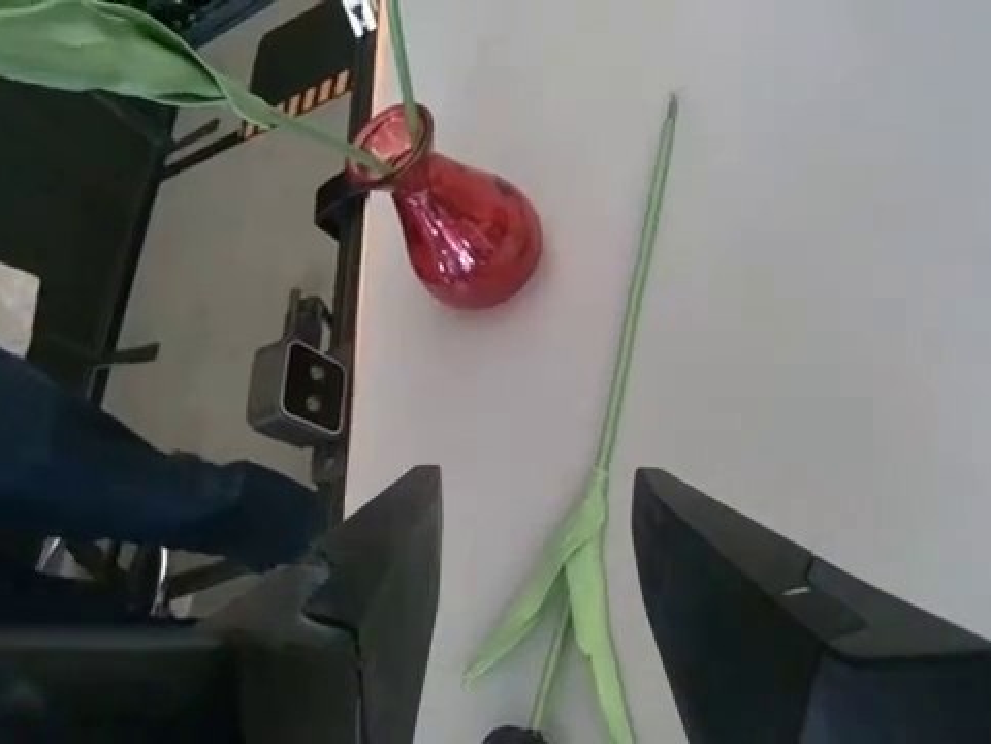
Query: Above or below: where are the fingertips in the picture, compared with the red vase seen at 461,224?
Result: The fingertips appear below the red vase seen at 461,224 in the picture.
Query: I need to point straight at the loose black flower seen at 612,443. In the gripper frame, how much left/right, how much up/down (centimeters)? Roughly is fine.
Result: You'd move 5 cm right and 7 cm down.
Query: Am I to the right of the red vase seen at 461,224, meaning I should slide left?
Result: Yes.
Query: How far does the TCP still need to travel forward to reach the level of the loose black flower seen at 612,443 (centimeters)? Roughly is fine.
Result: About 17 cm along the axis.
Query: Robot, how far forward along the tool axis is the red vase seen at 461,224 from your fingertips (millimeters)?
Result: Estimated 223 mm.
